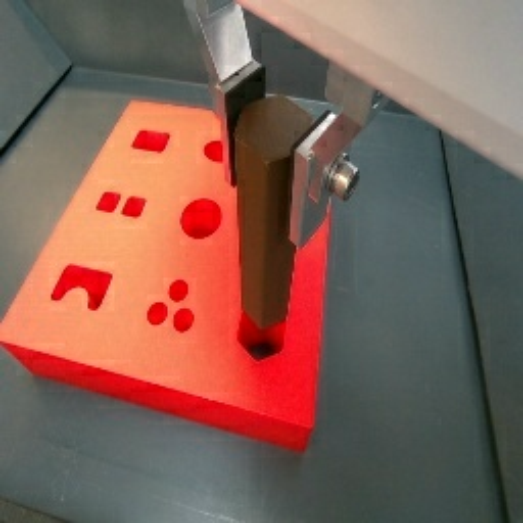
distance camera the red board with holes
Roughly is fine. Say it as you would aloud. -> Two hundred forty millimetres
